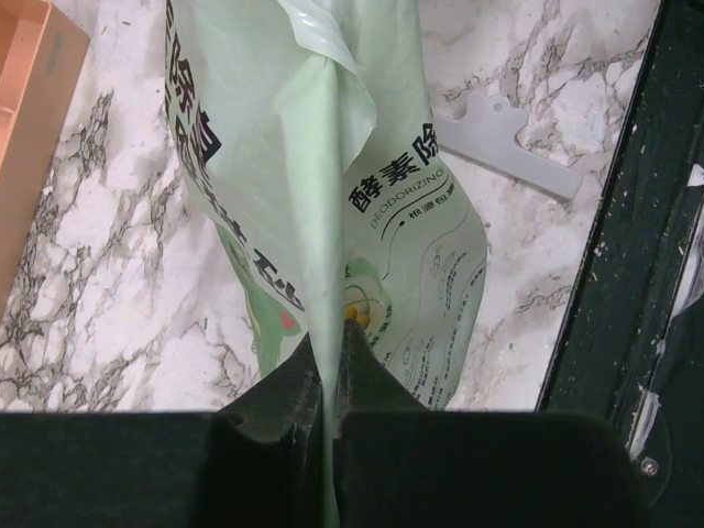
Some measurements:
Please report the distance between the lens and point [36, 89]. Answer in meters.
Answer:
Approximately 0.345 m
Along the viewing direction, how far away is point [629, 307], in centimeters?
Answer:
Approximately 32.8 cm
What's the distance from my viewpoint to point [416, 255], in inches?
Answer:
Approximately 7.2 in
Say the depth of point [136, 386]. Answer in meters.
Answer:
Approximately 0.354 m
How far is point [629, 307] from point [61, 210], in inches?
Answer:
Approximately 16.8 in
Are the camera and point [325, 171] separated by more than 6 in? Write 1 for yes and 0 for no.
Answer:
0
